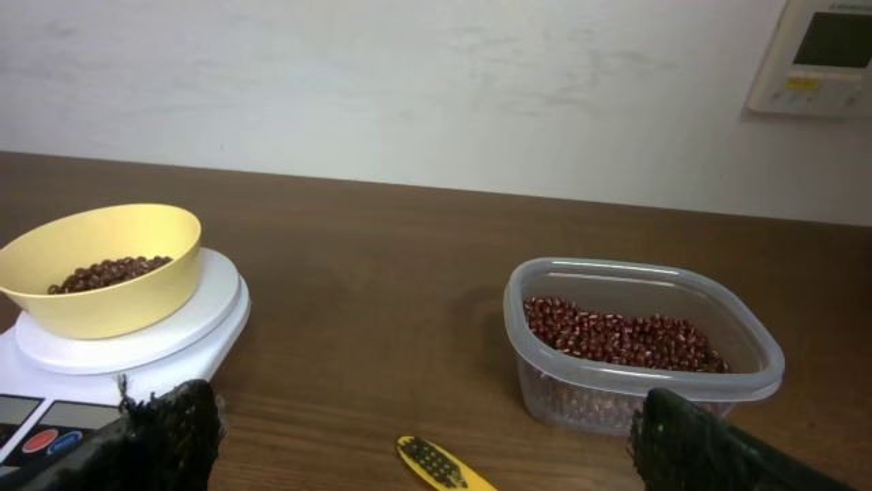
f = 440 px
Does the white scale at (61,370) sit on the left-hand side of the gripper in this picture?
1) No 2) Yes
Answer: 2
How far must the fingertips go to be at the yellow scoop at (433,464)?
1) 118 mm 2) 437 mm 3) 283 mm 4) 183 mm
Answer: 4
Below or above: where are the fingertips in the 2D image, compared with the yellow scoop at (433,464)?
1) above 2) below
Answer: 1
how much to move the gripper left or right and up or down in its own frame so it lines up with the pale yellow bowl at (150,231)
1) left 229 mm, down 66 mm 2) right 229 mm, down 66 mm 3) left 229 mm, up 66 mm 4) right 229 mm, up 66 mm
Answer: 1
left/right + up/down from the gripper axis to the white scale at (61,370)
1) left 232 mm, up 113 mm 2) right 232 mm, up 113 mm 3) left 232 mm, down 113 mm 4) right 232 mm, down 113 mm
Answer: 3
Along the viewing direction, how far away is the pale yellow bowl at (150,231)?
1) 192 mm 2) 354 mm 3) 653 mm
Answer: 2
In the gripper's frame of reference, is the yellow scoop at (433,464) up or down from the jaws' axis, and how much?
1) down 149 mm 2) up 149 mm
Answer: 1
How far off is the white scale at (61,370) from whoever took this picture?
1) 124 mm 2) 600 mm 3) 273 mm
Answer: 3
